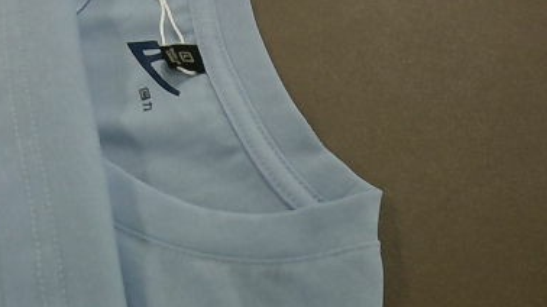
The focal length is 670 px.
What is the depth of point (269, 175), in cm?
23.9
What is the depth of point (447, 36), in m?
0.255
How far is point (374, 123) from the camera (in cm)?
24.3
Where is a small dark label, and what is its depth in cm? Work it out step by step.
Position in the image: (180, 54)
Edge pixels: (164, 53), (201, 60)
Size in pixels = sqrt((201 - 164)^2 + (60 - 53)^2) = 38 px
Physical size ≈ 1.6 cm
Distance from the camera = focal length * physical size / size in pixels = 670 * 1.6 / 38 = 28.2 cm
